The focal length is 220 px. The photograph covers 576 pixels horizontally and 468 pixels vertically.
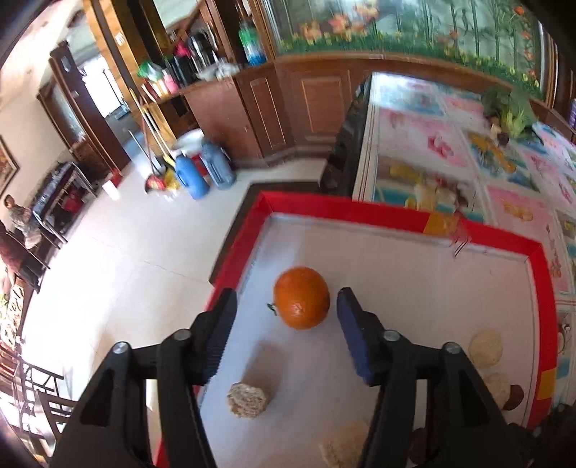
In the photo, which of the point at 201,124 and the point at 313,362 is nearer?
the point at 313,362

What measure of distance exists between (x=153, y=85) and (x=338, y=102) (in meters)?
1.305

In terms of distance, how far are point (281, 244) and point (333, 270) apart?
0.142 ft

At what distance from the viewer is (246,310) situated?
0.460 feet

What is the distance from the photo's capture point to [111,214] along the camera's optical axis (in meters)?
1.813

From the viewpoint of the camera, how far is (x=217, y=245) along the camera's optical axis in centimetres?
120.8

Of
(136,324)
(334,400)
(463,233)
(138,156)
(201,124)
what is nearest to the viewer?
(334,400)

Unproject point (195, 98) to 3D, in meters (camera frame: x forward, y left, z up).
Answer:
(1.119, 0.571, 0.881)

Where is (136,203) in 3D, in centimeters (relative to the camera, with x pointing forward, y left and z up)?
(175.3, 141.4, 32.0)

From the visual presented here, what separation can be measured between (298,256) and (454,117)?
383mm

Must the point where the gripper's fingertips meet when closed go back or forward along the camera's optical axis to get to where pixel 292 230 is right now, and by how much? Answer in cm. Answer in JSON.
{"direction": "forward", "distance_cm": 4.0}

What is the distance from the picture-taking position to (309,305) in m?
0.108

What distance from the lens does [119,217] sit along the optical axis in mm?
1720

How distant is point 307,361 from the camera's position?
0.116 metres

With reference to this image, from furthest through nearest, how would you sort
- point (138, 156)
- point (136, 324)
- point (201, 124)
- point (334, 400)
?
point (138, 156) → point (201, 124) → point (136, 324) → point (334, 400)

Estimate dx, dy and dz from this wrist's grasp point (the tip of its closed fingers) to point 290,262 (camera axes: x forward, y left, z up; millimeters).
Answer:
(25, -4, 17)

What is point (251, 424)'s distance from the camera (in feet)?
0.315

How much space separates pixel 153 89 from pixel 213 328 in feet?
5.945

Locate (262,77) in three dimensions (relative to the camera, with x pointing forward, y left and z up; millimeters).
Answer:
(1025, 129, 915)

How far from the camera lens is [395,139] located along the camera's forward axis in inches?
9.25

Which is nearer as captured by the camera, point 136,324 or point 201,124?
point 136,324

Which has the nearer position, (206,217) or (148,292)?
(148,292)

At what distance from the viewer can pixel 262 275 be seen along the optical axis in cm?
15.3

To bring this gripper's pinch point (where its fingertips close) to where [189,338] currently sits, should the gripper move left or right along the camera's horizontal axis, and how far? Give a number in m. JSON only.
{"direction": "left", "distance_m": 0.037}

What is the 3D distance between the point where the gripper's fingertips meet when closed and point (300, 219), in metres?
0.065

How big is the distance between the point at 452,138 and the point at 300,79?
1111 millimetres

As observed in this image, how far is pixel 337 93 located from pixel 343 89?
0.158 feet
